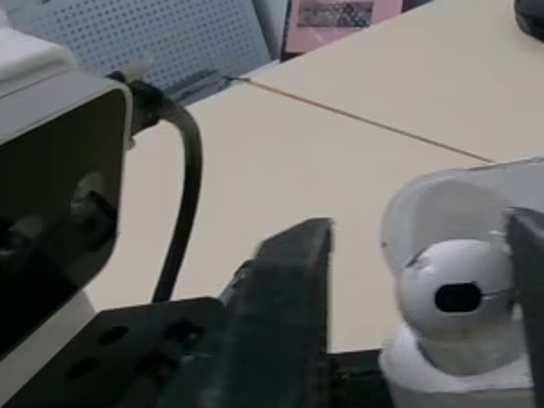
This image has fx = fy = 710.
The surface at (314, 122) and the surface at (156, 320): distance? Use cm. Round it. around 42 cm
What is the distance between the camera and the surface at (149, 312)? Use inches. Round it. around 6 in
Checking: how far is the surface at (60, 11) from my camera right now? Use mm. around 1241 mm
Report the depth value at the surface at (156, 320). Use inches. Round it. around 5 in
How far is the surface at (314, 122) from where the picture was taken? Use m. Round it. around 0.54 m
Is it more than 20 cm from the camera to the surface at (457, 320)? no
